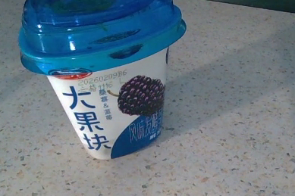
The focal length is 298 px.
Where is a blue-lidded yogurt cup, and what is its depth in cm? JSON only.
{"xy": [101, 58], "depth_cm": 15.2}
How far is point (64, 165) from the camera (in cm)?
22.7
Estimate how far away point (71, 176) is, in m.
0.22
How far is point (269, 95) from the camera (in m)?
0.28
